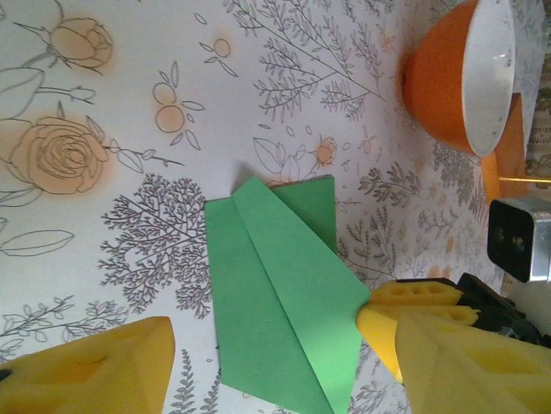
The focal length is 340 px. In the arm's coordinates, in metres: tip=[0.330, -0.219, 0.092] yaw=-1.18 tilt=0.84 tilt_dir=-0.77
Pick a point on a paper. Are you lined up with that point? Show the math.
Paper: pixel (289, 340)
Where the gripper would land if lowered vertically: (161, 269)
Offset right in the image ≈ 0.076 m
Offset up in the image ≈ -0.064 m
Image right, in the arm's axes = (cos(yaw), sin(yaw)) = (cos(-1.18), sin(-1.18)) = (0.381, -0.925)
Image up, in the arm's axes = (-sin(yaw), cos(yaw)) = (0.925, 0.381)
Move = offset right × image right + offset up × image up = 0.076 × (0.381, -0.925) + (-0.064) × (0.925, 0.381) = (-0.030, -0.095) m
Goal = tip + move = (0.330, -0.219) + (-0.030, -0.095) = (0.300, -0.314) m
Distance to move = √((-0.030)² + (-0.095)²) = 0.100 m
Lined up (within 0.02 m)? 0.100 ≥ 0.02, so no
